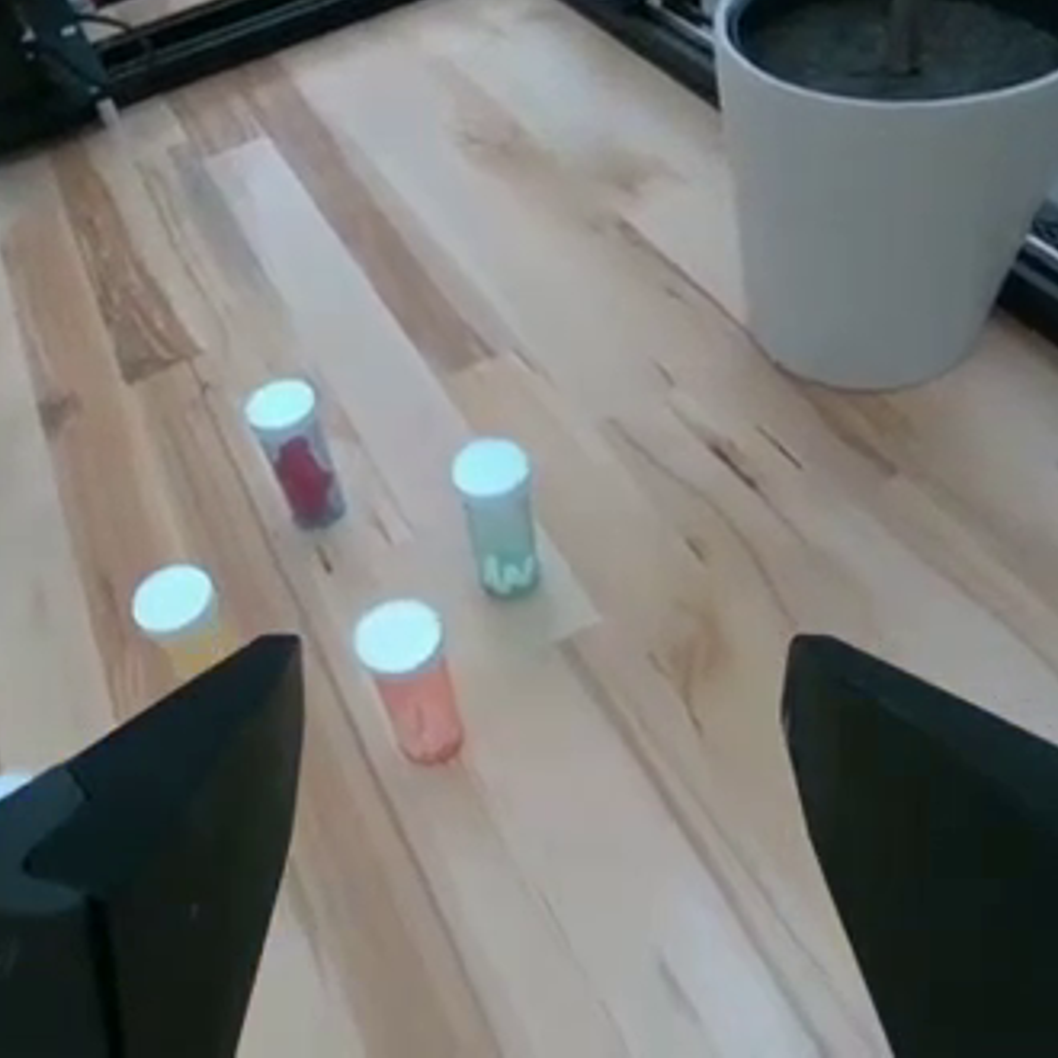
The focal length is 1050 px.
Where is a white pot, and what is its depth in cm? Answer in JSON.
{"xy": [889, 187], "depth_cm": 34.6}
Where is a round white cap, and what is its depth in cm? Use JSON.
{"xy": [177, 594], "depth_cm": 33.9}
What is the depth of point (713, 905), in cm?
30.9
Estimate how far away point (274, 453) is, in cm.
40.0
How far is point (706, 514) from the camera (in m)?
0.405
